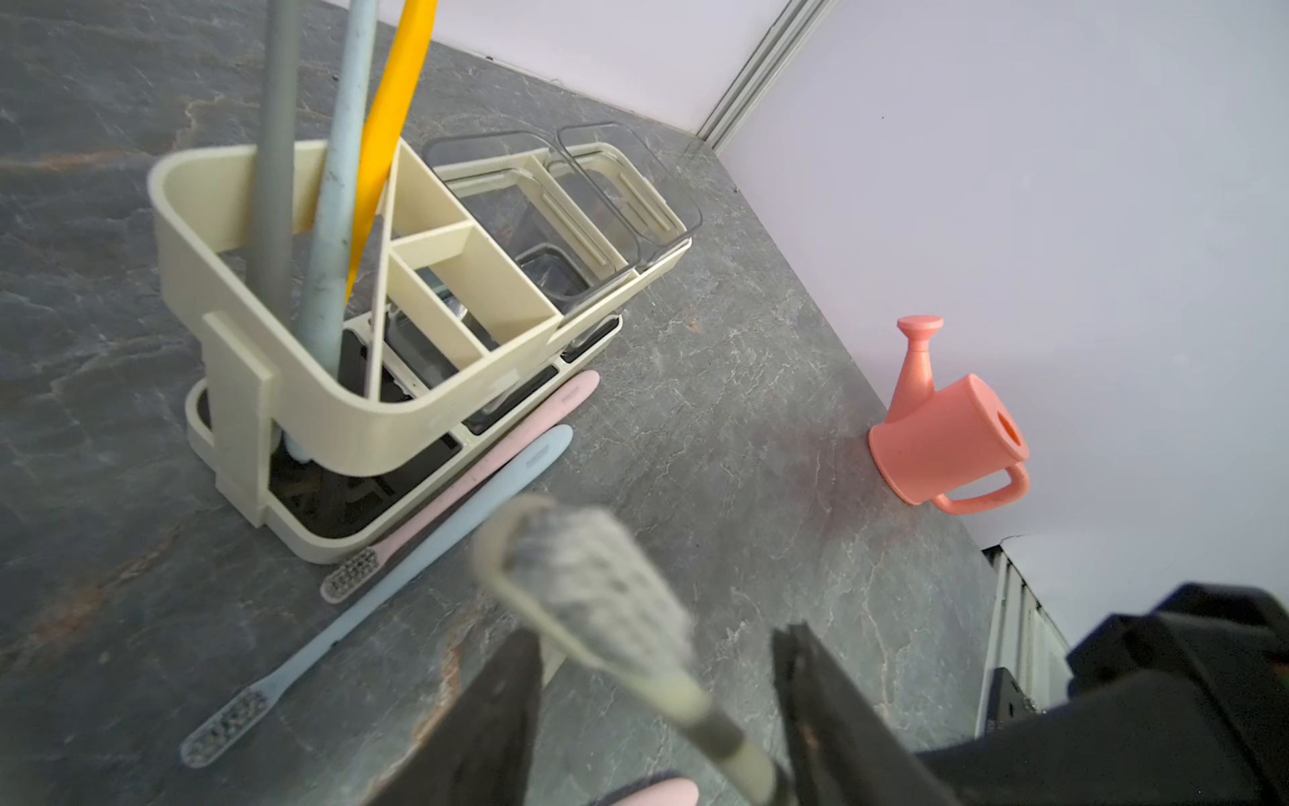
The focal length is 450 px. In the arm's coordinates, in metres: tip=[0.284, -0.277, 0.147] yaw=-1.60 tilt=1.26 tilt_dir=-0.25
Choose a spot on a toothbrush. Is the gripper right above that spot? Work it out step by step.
Toothbrush: at (244, 712)
Where the gripper would land: (460, 732)
Error right in the image ≈ -0.070 m
Error up in the image ≈ 0.000 m
Image right, in the arm's axes = (cos(yaw), sin(yaw)) = (cos(-1.60), sin(-1.60)) = (-0.029, -1.000)
Image up, in the arm's axes = (-sin(yaw), cos(yaw)) = (1.000, -0.029)
Move = error right · image right + error up · image up = -0.070 · (-0.029, -1.000) + 0.000 · (1.000, -0.029) = (0.002, 0.070) m
Target = tip + move = (0.284, -0.277) + (0.002, 0.070) = (0.286, -0.207) m
Distance to move = √(0.002² + 0.070²) = 0.070 m
Lined up (within 0.02 m)? 0.070 ≥ 0.02, so no
